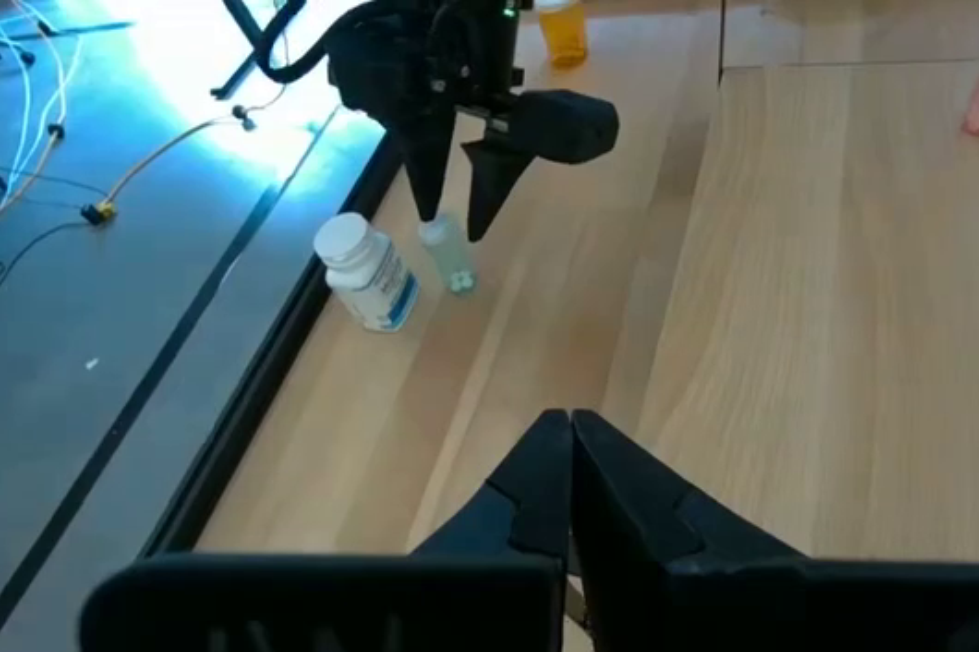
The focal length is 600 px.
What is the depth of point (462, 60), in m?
0.329
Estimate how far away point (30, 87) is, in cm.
320.0
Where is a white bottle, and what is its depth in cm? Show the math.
Position in the image: (372, 283)
Opposite edges: (328, 220), (403, 320)
Size in pixels = sqrt((403 - 328)^2 + (320 - 220)^2) = 125 px
Real size: about 9.0 cm
Distance = focal length * real size / size in pixels = 600 * 9.0 / 125 = 43.2 cm
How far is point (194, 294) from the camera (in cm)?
190.0
